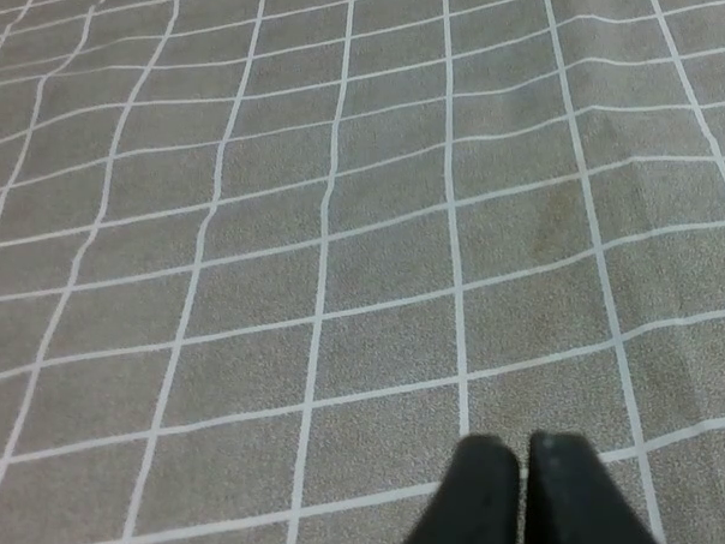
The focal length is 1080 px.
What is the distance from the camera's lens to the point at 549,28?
0.460 meters

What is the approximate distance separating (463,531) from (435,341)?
0.242 meters

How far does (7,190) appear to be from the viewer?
18.59 inches

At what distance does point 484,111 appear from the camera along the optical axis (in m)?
0.425

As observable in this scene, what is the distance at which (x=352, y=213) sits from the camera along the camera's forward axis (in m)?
0.397

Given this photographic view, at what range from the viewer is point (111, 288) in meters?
0.400

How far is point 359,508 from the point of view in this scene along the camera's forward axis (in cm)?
29.4

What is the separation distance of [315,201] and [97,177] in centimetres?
10.5

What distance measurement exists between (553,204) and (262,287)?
10.4 centimetres

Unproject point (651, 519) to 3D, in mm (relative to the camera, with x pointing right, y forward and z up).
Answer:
(71, 264, -61)

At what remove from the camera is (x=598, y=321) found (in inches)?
12.57

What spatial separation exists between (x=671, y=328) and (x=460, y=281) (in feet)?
0.241

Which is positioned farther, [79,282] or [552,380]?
[79,282]

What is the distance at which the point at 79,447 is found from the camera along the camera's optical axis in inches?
13.51

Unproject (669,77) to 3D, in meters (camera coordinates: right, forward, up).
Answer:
(0.118, 0.407, 0.075)

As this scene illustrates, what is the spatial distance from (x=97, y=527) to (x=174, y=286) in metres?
0.100

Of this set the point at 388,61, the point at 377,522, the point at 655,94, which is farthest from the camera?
the point at 388,61

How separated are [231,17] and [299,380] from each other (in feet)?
0.888

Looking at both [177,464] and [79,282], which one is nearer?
[177,464]

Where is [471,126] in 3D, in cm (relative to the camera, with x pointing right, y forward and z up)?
(4.2, 41.8, 5.7)

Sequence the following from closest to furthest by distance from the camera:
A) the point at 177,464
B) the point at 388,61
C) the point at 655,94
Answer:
the point at 177,464, the point at 655,94, the point at 388,61

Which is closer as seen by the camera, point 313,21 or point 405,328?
point 405,328

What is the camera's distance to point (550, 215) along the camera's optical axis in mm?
364
